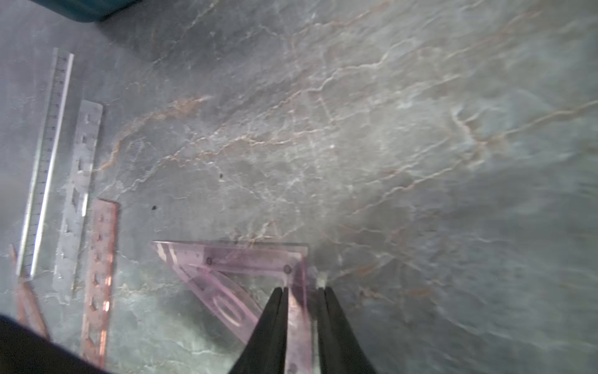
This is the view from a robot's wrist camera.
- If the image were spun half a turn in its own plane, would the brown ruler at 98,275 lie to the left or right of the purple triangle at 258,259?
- right
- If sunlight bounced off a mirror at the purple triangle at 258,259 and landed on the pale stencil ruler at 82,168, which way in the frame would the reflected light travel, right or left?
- left
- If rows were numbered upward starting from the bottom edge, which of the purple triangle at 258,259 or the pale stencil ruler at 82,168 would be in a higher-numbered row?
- the pale stencil ruler
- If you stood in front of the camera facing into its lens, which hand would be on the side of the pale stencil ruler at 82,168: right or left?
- right
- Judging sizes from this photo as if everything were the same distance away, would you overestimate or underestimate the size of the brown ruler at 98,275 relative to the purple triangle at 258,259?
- underestimate
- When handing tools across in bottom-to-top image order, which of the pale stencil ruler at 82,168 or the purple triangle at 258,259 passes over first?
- the purple triangle
